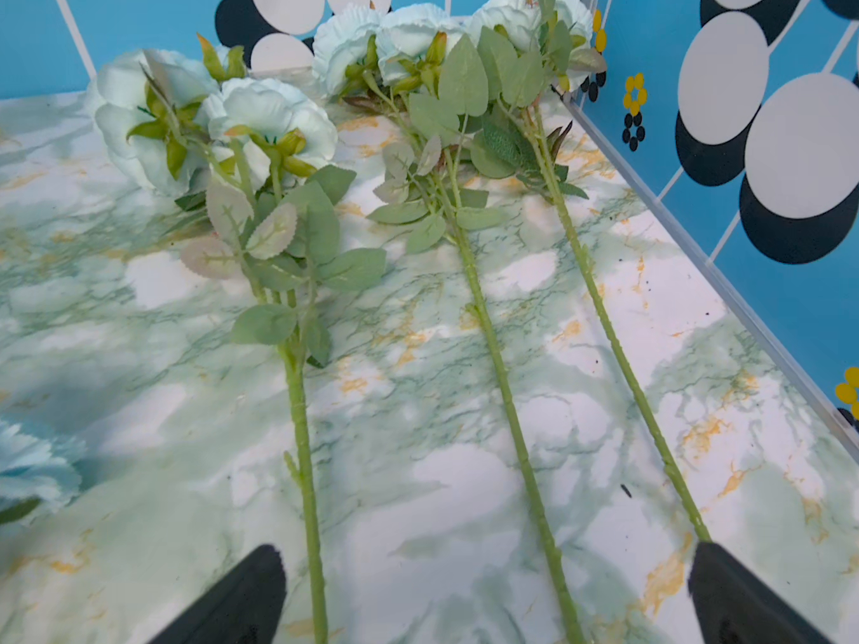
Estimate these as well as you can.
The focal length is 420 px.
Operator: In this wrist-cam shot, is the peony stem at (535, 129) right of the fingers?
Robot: Yes.
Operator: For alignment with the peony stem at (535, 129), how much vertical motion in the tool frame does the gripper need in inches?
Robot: 2.7 inches up.
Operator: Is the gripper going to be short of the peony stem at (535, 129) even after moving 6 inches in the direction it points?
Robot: Yes.
